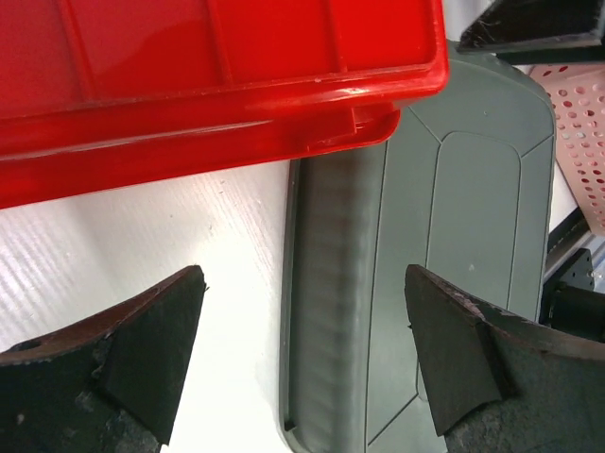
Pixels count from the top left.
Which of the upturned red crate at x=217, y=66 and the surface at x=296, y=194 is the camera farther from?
the surface at x=296, y=194

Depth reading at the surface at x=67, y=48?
approx. 10.6 cm

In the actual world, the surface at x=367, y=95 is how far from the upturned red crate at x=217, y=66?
approx. 5.4 cm

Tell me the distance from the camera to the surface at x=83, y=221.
approx. 19.9 cm

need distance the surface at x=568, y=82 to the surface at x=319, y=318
approx. 32.9 cm

